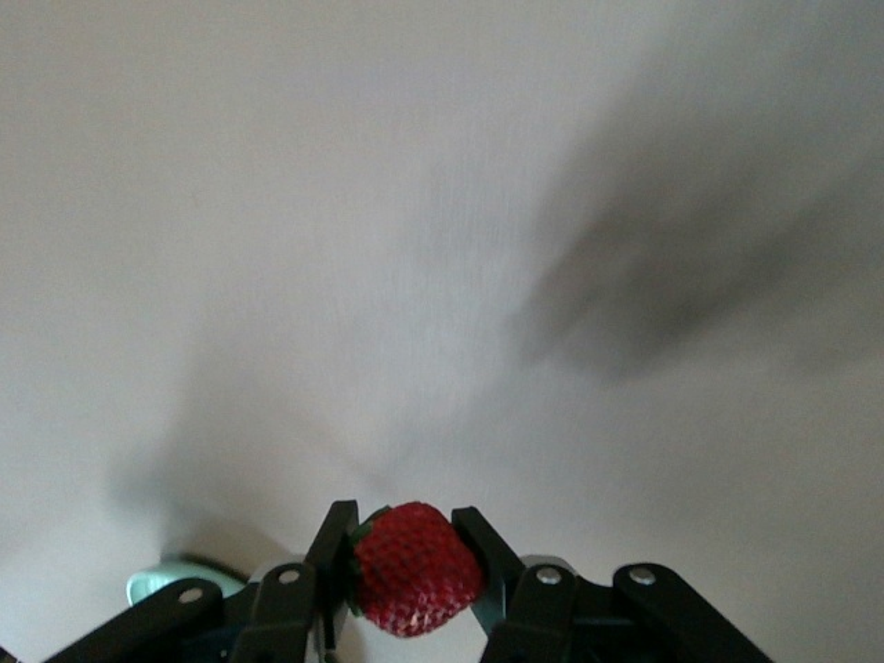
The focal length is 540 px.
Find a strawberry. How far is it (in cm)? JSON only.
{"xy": [419, 576], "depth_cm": 12.3}
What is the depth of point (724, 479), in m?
0.183
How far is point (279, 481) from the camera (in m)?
0.289
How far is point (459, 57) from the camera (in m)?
0.151
